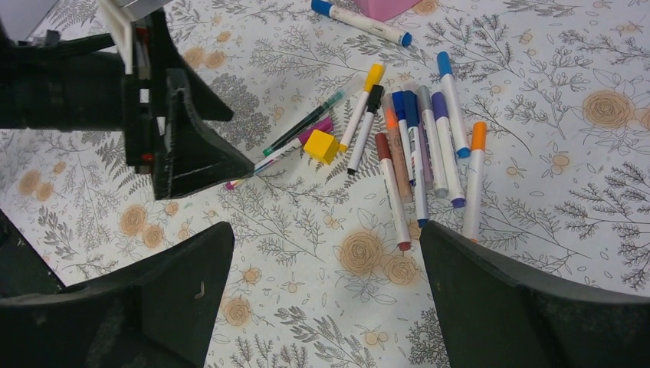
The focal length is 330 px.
Would you need to slide right to line up with the stubby blue cap near (443,57)? Answer: yes
Of the yellow cube and the magenta cap near (323,126), which is nearer to your fingertips? Answer: yellow cube
How much does the wrist need to advance for the fingertips to be even with the stubby blue cap near (443,57) (inches)? Digits only. Answer: 10.0
